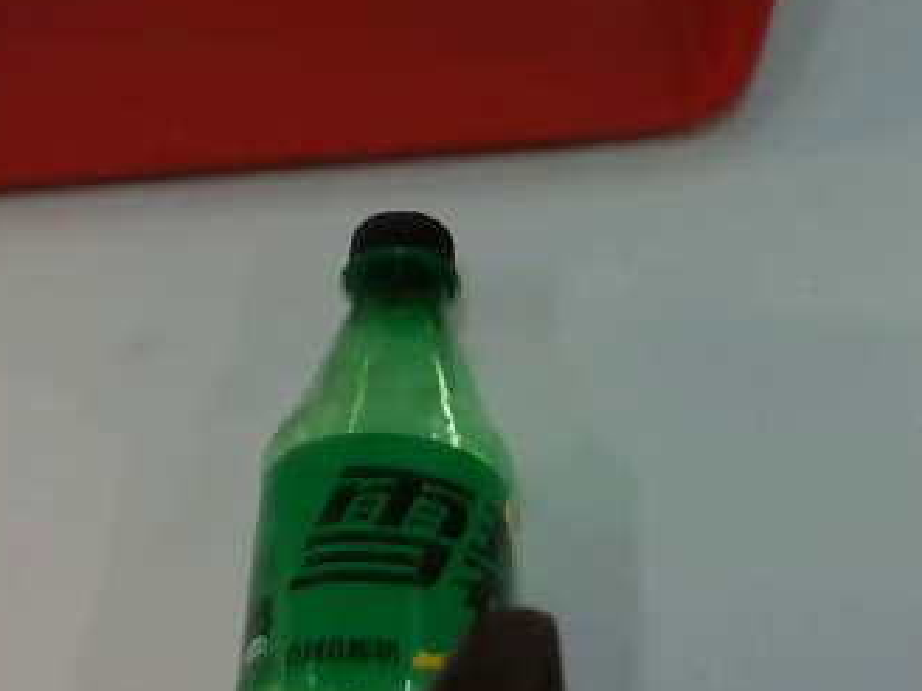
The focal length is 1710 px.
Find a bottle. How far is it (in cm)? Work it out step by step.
Location: (386, 518)
Edge pixels: (258, 539), (509, 569)
Span in pixels = sqrt((509 - 258)^2 + (569 - 539)^2) = 253 px
Real span: about 5.7 cm
Depth = focal length * real span / span in pixels = 1710 * 5.7 / 253 = 38.5 cm
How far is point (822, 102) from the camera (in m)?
0.536
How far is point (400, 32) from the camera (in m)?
0.561
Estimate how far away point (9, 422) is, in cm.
47.3
